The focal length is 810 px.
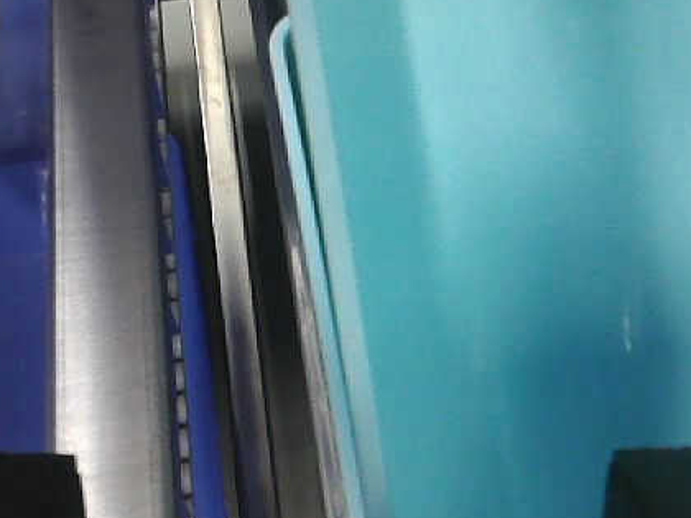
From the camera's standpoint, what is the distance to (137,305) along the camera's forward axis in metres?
0.265

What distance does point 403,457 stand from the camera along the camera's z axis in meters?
0.227

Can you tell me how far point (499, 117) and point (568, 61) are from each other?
2.8 centimetres

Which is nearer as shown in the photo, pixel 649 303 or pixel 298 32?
pixel 298 32

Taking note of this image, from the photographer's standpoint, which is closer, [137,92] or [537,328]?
[537,328]

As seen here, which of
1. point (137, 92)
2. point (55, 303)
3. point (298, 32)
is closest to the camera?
point (298, 32)

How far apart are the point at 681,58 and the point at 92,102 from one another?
201mm

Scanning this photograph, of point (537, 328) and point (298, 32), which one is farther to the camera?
point (537, 328)

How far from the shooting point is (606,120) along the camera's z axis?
0.243 meters

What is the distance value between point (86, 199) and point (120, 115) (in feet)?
0.126

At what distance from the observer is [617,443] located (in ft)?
0.740

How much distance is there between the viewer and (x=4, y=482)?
99mm

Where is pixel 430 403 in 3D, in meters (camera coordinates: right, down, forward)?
(0.024, 0.041, 0.228)

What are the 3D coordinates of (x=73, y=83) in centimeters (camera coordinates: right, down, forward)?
(-10.0, -6.5, 30.0)

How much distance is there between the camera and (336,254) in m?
0.152

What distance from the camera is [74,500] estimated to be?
11.2cm

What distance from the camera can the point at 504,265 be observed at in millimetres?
233

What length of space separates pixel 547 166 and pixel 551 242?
2.3cm

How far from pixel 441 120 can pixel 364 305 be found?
0.059 meters

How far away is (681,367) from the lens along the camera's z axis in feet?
0.756

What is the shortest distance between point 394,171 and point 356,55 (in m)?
0.038

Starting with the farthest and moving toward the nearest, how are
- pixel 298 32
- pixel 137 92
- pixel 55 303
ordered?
pixel 137 92 > pixel 55 303 > pixel 298 32

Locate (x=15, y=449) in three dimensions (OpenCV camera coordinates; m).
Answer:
(-0.101, 0.058, 0.248)
